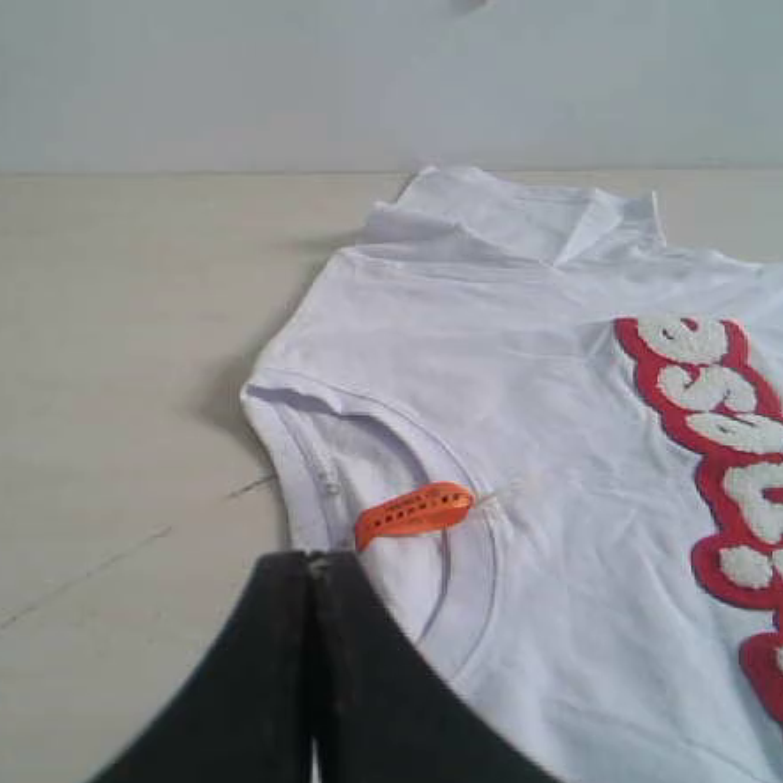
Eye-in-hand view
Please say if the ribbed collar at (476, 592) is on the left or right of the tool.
right
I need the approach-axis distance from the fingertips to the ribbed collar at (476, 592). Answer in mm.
about 188 mm
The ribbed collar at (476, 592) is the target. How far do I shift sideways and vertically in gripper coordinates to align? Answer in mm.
right: 69 mm, then down: 123 mm
